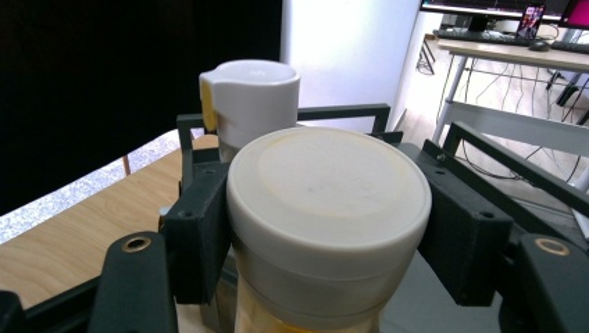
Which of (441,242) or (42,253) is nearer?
(441,242)

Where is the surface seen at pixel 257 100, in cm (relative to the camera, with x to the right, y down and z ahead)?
(-2.2, -4.0, 18.5)

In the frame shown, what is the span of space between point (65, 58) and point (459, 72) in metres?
1.855

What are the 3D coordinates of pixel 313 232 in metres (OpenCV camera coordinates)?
(0.004, 0.014, 0.063)

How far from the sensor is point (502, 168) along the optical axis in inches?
76.94

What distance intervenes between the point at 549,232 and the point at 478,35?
63.04 inches

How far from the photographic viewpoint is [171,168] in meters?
0.536

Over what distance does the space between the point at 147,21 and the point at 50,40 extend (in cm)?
35.1

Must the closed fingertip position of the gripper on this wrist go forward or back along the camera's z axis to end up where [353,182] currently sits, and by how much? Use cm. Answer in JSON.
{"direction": "back", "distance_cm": 3.5}

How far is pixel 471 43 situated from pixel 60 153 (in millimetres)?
1753

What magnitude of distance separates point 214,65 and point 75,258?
128.1cm

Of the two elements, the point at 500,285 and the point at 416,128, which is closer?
the point at 500,285

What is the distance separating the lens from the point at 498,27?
1650 millimetres

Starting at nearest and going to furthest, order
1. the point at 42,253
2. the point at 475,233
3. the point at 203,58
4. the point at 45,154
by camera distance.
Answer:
the point at 475,233 < the point at 42,253 < the point at 45,154 < the point at 203,58

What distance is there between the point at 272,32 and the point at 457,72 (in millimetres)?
1078

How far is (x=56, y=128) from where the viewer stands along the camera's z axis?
1047 mm

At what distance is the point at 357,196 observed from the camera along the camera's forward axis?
73 millimetres

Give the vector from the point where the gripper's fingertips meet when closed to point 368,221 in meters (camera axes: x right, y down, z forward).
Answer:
(0.008, 0.006, -0.045)

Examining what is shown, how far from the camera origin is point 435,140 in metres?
1.883

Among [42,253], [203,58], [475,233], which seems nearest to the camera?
[475,233]

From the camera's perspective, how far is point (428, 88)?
3248mm

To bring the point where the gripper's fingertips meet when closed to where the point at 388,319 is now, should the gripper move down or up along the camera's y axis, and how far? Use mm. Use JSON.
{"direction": "down", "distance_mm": 91}

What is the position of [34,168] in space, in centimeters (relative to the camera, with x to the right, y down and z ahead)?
(-89.1, 0.7, 102.6)

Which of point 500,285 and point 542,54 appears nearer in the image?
point 500,285

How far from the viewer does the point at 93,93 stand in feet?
3.653

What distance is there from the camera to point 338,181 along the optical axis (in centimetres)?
7.7

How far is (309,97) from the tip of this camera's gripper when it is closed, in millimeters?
1963
